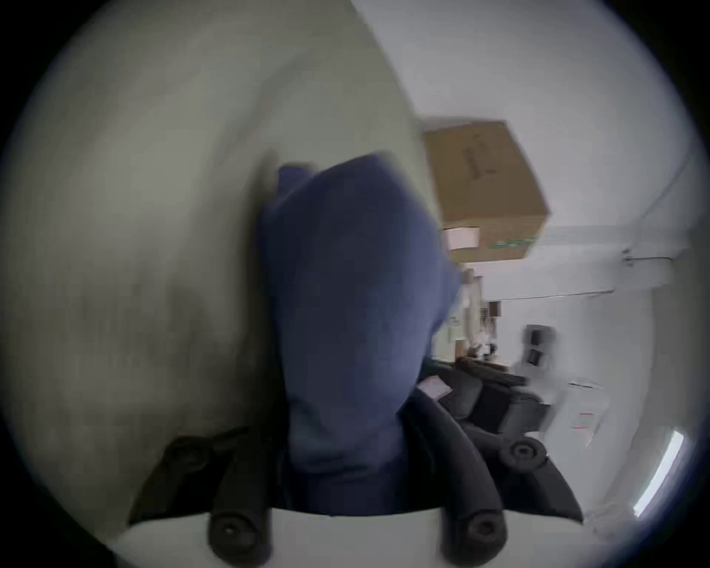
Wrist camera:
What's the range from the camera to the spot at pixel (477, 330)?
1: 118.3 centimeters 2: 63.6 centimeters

1

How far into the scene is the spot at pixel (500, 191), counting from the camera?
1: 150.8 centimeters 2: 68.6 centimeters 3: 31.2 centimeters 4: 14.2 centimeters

2

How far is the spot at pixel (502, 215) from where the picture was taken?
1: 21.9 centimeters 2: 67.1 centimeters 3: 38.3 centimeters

2

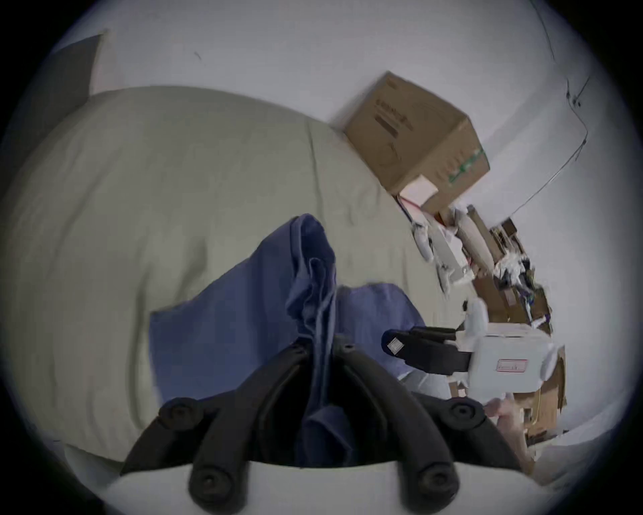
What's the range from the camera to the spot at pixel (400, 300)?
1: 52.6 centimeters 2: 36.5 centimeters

2

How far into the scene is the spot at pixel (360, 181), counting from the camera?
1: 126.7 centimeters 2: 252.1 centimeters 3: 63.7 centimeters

3

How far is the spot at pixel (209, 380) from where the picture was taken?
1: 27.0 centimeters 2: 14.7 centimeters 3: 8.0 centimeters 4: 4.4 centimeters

2

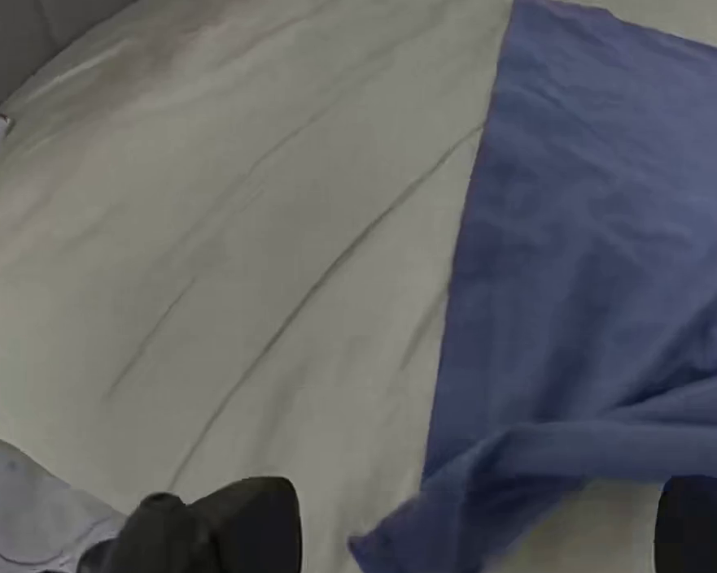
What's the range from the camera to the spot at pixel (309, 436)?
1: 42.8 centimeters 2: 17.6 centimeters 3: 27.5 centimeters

2

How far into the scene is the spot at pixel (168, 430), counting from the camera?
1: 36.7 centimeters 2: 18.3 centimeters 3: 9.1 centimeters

2

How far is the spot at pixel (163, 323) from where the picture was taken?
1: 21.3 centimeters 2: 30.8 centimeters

1

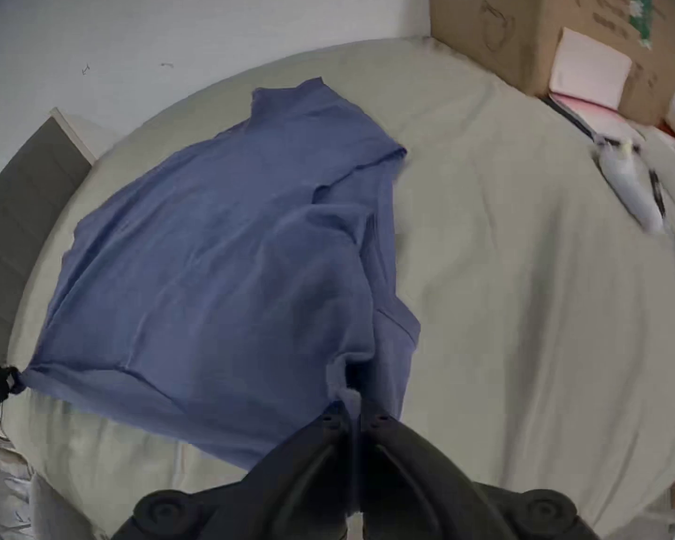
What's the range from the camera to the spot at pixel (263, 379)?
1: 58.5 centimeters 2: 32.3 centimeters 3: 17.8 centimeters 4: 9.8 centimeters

3

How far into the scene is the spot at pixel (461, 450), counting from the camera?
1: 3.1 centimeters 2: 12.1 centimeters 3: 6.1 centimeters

2

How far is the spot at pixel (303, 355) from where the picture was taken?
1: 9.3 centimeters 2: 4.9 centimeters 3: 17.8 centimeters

3

